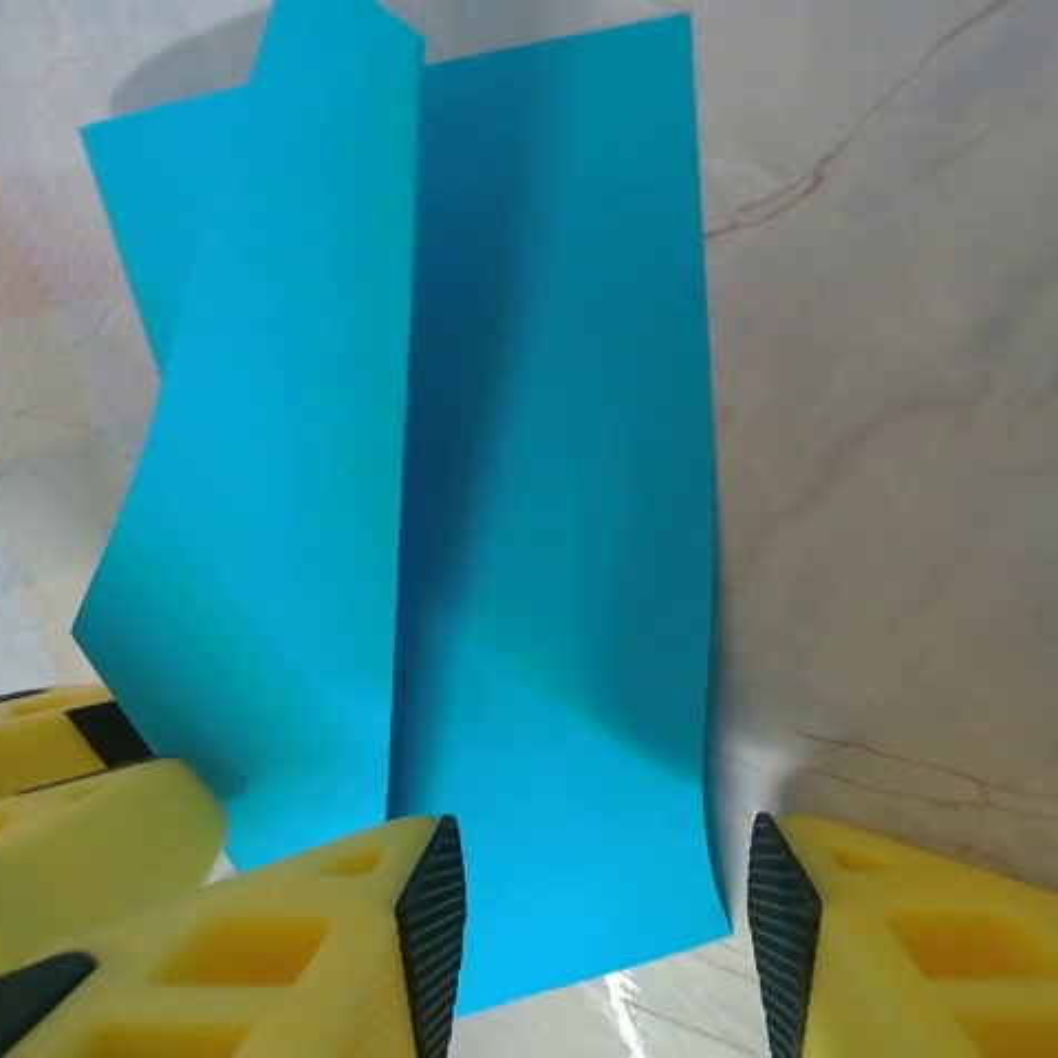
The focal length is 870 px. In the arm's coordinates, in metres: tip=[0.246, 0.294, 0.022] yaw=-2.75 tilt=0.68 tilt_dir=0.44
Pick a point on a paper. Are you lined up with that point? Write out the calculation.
Paper: pixel (560, 441)
Spot straight below the gripper: (666, 796)
Error right in the image ≈ -0.013 m
Error up in the image ≈ 0.041 m
Image right, in the arm's axes = (cos(yaw), sin(yaw)) = (cos(-2.75), sin(-2.75)) = (-0.924, -0.382)
Image up, in the arm's axes = (-sin(yaw), cos(yaw)) = (0.382, -0.924)
Move = error right × image right + error up × image up = -0.013 × (-0.924, -0.382) + 0.041 × (0.382, -0.924) = (0.028, -0.033) m
New position = tip + move = (0.246, 0.294) + (0.028, -0.033) = (0.274, 0.261) m
Distance to move = √(0.028² + (-0.033)²) = 0.043 m
Lined up (within 0.02 m)? 0.043 ≥ 0.02, so no
